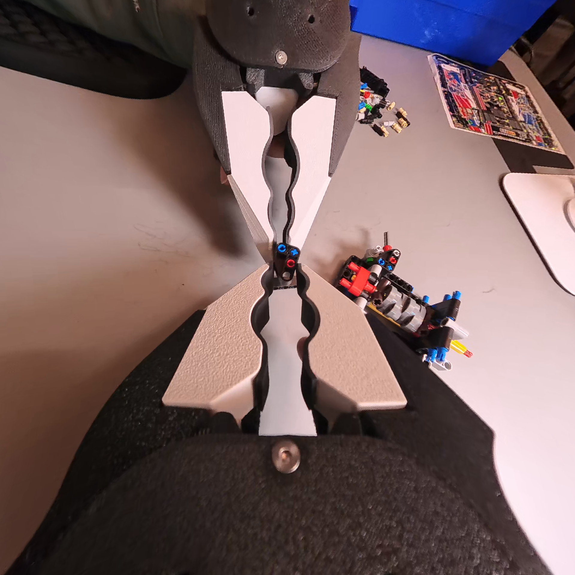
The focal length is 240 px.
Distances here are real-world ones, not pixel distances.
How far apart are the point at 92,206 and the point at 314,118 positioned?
171mm

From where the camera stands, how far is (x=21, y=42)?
0.656 ft

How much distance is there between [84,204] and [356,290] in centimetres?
21.1

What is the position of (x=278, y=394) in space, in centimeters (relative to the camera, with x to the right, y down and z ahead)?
(-0.6, 7.2, 16.2)

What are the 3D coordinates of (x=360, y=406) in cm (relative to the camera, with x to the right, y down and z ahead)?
(1.9, 3.1, 6.3)

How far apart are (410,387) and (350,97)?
6.01 inches

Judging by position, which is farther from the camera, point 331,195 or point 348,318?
point 331,195

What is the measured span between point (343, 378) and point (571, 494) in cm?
25.6

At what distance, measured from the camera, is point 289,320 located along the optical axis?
0.595ft

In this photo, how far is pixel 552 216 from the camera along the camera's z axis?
0.292m

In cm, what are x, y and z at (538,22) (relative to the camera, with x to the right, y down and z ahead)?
(154.1, -162.5, 147.8)

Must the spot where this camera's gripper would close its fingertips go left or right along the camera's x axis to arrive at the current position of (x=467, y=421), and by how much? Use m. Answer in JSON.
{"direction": "right", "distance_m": 0.044}

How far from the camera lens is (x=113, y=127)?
211 millimetres

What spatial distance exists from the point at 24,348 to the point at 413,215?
0.324 meters

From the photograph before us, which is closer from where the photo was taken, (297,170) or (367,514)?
(367,514)

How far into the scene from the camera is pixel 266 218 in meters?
0.147

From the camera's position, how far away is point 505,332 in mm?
220

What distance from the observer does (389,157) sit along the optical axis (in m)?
0.274

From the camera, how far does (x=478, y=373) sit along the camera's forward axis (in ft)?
0.653

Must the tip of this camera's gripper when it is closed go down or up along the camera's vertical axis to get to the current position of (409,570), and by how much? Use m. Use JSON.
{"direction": "down", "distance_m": 0.058}

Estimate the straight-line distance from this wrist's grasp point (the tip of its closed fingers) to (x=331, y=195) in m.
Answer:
0.120

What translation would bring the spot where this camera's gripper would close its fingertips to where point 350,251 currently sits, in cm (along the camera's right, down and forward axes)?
(5.7, -1.8, 6.4)

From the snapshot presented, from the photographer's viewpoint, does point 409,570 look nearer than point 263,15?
Yes

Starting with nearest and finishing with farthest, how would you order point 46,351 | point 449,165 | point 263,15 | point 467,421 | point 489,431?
point 467,421
point 263,15
point 46,351
point 489,431
point 449,165

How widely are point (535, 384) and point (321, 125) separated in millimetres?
270

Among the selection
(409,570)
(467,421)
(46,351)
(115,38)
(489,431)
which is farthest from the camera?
(115,38)

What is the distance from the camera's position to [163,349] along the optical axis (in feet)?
0.256
